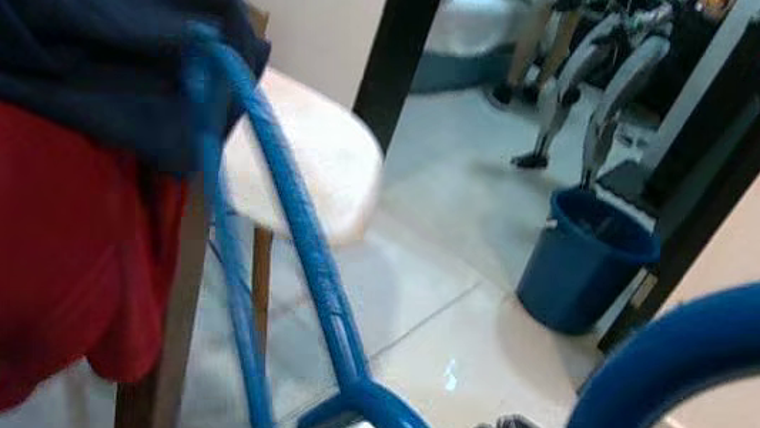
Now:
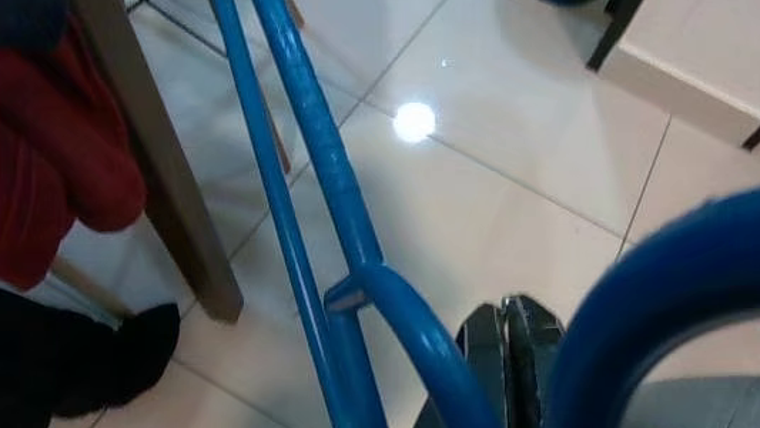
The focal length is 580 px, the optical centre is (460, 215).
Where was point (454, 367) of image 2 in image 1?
on the gripper
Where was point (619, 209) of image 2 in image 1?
hidden
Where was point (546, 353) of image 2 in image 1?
on the gripper
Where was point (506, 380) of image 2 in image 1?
on the gripper
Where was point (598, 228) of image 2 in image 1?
out of view
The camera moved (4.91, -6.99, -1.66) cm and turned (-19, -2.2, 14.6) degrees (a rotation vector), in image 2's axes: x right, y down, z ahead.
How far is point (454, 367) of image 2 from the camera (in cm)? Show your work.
In image 1: it moves with the camera, so can't triangulate
Depth by eye: about 6.9 cm
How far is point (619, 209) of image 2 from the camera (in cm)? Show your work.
In image 1: hidden, so can't triangulate
Depth by eye: about 106.3 cm
